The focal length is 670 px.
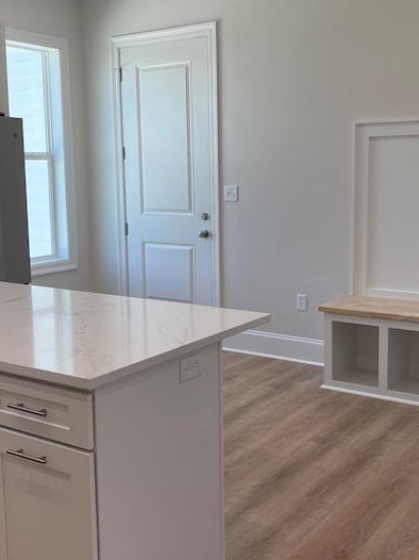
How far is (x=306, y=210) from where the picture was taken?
14.7ft

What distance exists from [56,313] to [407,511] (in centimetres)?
157

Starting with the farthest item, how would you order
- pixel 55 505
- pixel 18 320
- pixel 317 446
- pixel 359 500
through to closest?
pixel 317 446
pixel 359 500
pixel 18 320
pixel 55 505

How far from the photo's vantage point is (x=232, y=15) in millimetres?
4614

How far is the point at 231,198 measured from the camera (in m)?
4.82

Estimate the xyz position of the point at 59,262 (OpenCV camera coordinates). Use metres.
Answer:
(-1.19, -0.14, 5.32)

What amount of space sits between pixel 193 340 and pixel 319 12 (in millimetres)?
3102

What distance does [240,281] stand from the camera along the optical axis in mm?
4867

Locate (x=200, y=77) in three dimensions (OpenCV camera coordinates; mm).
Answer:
(-65, -1475, 4820)

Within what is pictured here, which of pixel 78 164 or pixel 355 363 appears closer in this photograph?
pixel 355 363

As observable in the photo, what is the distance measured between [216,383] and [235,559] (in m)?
0.69

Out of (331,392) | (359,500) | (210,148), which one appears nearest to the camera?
(359,500)

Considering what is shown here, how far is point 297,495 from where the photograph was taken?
2.81 metres

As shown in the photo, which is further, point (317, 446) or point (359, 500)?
point (317, 446)

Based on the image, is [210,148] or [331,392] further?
[210,148]

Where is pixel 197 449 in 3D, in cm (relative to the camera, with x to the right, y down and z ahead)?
(-4, 51, 204)

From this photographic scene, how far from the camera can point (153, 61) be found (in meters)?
5.03

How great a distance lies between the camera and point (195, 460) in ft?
6.69

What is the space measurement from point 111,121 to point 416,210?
2561mm

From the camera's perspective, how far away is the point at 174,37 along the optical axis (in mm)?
4887

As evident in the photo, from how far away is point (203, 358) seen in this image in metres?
2.04

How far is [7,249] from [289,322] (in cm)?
196

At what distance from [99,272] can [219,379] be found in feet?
12.1
